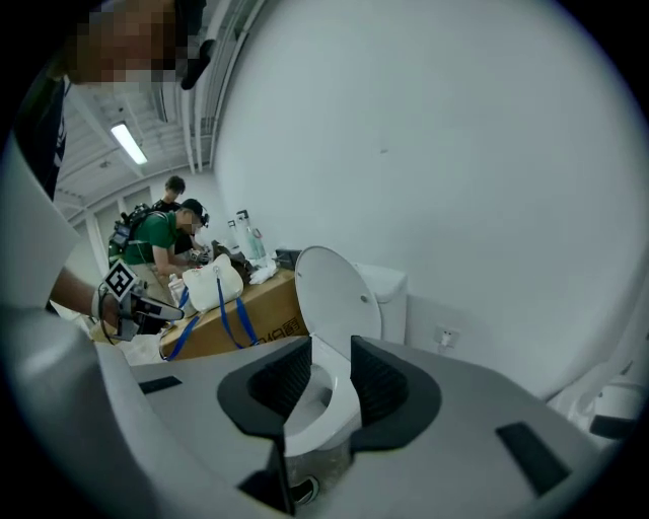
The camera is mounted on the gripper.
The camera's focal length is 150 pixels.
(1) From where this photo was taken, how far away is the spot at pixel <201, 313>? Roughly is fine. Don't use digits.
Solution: Twenty-one inches
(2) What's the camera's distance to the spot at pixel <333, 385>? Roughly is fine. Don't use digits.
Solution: Seventeen inches
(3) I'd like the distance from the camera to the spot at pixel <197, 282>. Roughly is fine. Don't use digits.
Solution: Twenty-two inches
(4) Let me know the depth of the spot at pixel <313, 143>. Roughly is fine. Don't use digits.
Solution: Twenty-three inches
